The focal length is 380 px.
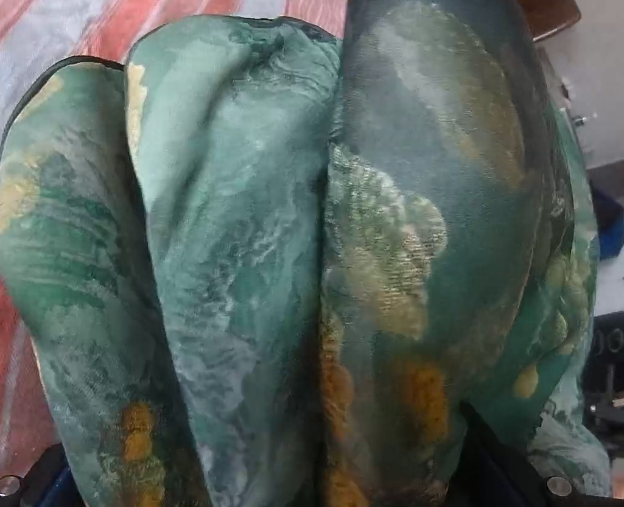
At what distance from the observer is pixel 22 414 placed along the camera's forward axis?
0.072 m

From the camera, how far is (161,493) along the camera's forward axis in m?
0.064

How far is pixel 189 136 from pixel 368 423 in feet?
0.205

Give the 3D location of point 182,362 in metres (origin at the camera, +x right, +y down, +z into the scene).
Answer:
(-0.023, 0.019, 0.062)

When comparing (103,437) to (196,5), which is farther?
(196,5)

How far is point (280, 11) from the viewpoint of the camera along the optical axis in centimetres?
20.3

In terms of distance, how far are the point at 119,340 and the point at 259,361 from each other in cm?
2.7

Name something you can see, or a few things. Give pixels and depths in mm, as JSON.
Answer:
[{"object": "green printed garment", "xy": [285, 293], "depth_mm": 65}]

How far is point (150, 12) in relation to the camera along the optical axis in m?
0.131

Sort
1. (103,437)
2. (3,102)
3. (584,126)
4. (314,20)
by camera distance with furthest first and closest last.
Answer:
(584,126)
(314,20)
(3,102)
(103,437)

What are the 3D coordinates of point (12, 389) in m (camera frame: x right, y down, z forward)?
(-0.079, 0.034, 0.072)

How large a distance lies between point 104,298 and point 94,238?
12 mm

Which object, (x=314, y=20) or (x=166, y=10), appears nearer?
(x=166, y=10)

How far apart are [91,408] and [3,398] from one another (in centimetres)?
4.3

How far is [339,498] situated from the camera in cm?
7.0

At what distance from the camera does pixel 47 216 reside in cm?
5.6

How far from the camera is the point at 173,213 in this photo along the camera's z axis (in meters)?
0.062

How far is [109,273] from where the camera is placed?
64mm
